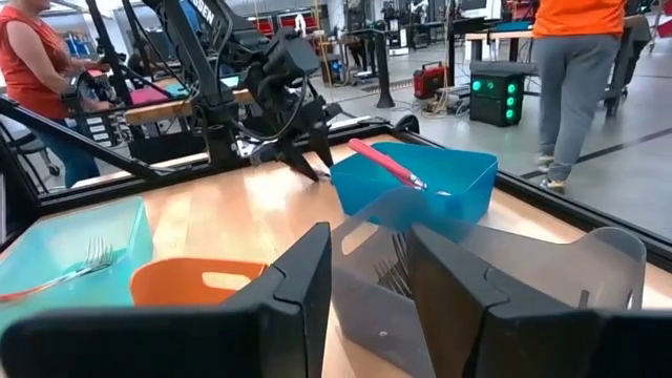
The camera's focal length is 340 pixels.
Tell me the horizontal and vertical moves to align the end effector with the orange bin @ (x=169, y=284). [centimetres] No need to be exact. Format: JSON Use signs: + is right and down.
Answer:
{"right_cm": -15, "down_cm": 12}
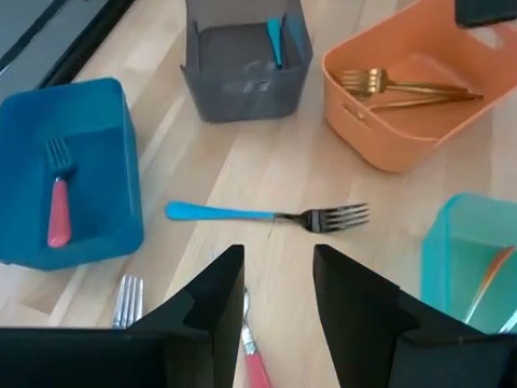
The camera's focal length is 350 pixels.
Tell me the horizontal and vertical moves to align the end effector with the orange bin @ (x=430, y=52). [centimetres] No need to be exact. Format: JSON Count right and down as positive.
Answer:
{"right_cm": 22, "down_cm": -8}
